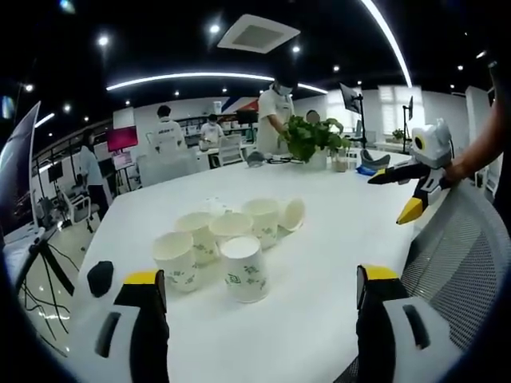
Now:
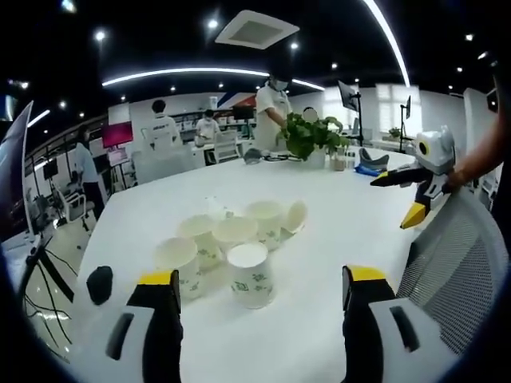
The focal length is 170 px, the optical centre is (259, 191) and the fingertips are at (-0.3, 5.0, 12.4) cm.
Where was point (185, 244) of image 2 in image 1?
[181, 238]
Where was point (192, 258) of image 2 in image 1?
[187, 249]
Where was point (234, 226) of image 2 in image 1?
[230, 221]
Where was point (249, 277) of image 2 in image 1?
[241, 269]
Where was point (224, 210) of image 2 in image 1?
[224, 208]
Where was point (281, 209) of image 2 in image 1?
[278, 206]
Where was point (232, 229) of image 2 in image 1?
[228, 223]
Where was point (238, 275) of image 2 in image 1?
[231, 268]
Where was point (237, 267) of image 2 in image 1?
[230, 259]
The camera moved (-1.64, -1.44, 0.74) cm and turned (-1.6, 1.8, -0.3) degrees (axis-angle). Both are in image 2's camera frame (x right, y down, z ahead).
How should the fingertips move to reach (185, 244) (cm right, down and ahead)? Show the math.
In image 1: (181, 238)
Lens distortion: too large to triangulate
Depth ≈ 22.7 cm
Right of the camera ≈ -11.1 cm
Down from the camera ≈ 8.0 cm
From the fingertips = (right, down, depth) − fingertips = (-11.1, 8.0, 22.7) − (-0.3, 5.0, 12.4) = (-10.8, 3.0, 10.3) cm
Would closing now pinch that exact spot? no
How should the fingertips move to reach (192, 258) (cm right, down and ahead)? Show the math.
In image 1: (187, 249)
Lens distortion: noticeable, but triangulation still works here
Corrected for the turn = (187, 249) rotated by (1.6, -1.8, 0.3) degrees = (181, 244)
Parallax in y = 244 − 258 = -14 px
Pixels from centre = 244 − 191 = 53 px
Depth = (focal length × move down − pixels from centre × move ahead) ÷ parallax = (170 × (-1.44) − 53 × 0.74) ÷ (-14) = (-244.8 − 39.22) ÷ (-14) = -284.02 ÷ (-14) = 20.3 cm
Right of the camera ≈ -9.0 cm
Down from the camera ≈ 9.0 cm
From the fingertips = (right, down, depth) − fingertips = (-9.0, 9.0, 20.3) − (-0.3, 5.0, 12.4) = (-8.7, 4.0, 7.9) cm
Would closing now pinch that exact spot? no
